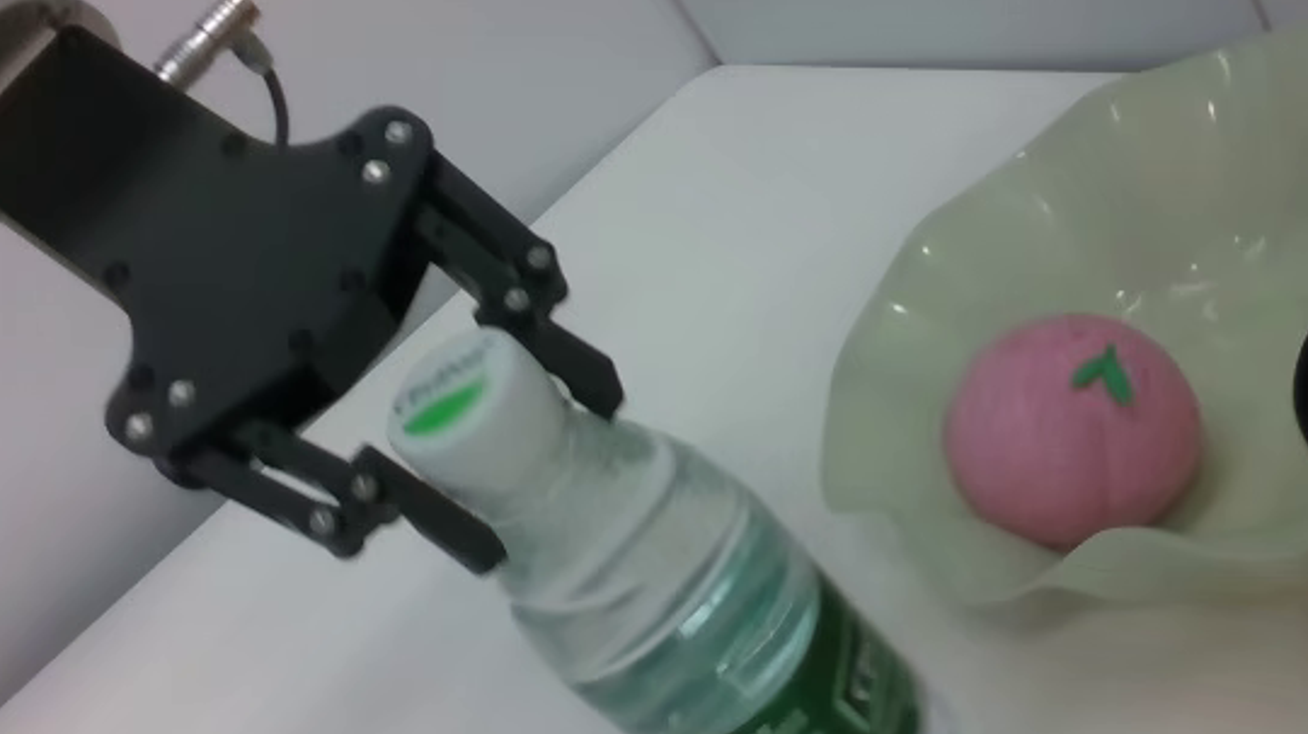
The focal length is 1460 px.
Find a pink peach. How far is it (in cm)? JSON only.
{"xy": [1076, 429], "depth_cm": 38.1}
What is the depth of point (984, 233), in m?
0.47
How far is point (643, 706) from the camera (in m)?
0.34
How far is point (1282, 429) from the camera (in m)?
0.41
